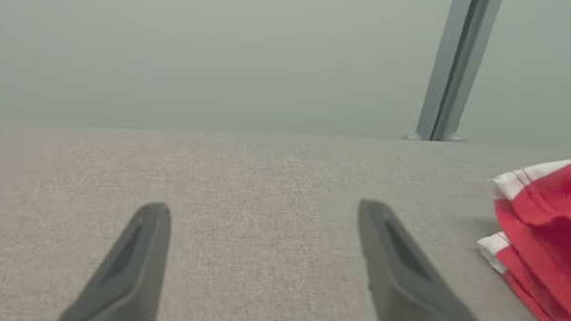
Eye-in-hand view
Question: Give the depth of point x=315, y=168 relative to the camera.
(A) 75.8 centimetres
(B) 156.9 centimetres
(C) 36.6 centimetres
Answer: (C) 36.6 centimetres

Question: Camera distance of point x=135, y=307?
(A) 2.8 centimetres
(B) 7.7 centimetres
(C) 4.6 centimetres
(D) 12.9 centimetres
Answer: (B) 7.7 centimetres

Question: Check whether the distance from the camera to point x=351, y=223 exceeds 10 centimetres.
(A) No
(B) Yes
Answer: (B) Yes

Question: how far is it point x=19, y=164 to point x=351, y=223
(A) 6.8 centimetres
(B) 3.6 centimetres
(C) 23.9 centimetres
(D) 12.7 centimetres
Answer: (C) 23.9 centimetres

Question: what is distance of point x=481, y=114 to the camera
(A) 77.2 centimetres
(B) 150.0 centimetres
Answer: (A) 77.2 centimetres

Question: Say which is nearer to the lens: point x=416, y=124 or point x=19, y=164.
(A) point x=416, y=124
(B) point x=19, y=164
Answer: (B) point x=19, y=164

